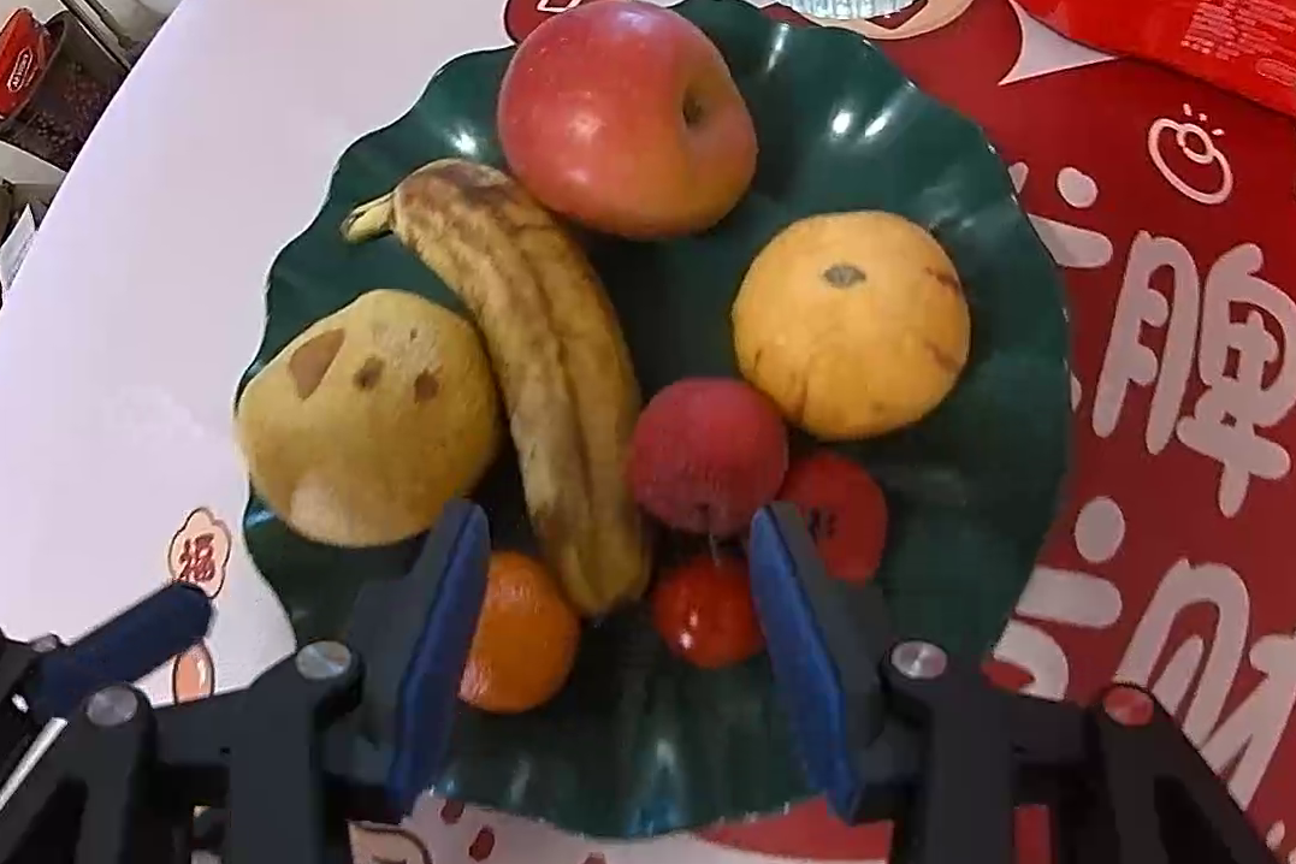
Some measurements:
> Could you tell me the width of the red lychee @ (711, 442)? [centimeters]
3.4 cm.
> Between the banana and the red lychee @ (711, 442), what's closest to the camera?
The red lychee.
